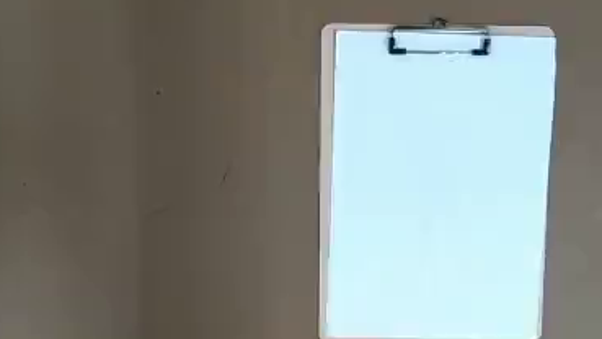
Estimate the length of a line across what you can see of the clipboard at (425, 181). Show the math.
Physical size ~ 22.1 cm
Edge pixels: (319, 181), (546, 182)
Size in pixels = sqrt((546 - 319)**2 + (182 - 181)**2) = 227 px
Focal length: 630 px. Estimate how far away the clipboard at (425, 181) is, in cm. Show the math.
Distance = focal length * physical size / size in pixels = 630 * 22.1 / 227 = 61.3 cm
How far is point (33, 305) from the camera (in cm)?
61.5
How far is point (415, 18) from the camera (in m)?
0.597
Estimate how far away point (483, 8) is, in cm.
59.7
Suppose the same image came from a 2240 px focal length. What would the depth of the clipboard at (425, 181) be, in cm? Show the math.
Distance = focal length * physical size / size in pixels = 2240 * 22.1 / 227 = 218.1 cm
